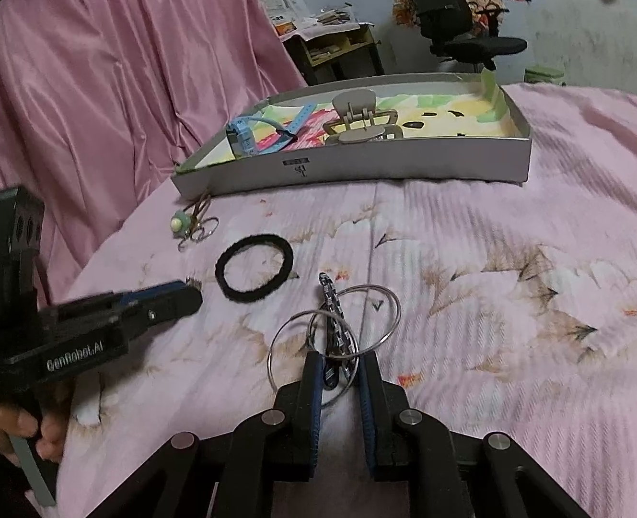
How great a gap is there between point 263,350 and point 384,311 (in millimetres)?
61

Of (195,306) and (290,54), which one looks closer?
(195,306)

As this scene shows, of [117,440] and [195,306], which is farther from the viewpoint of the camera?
[195,306]

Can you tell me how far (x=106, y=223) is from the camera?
446 millimetres

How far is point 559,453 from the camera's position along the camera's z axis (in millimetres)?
52

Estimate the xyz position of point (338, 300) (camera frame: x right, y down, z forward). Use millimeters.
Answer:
(9, 20, 138)

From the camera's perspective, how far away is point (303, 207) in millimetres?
218

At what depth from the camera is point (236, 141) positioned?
0.936 feet

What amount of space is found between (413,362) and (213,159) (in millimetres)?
344

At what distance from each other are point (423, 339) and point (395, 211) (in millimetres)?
94

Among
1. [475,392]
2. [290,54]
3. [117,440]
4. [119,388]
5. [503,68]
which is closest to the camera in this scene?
[475,392]

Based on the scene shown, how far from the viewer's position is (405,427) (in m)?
0.067

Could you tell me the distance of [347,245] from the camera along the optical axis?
0.169m

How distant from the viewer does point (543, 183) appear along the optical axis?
0.163 metres

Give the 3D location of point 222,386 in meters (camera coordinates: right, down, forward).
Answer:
(-0.047, 0.060, 0.126)

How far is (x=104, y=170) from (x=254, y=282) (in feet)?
1.679

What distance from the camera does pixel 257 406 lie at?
11.4 centimetres
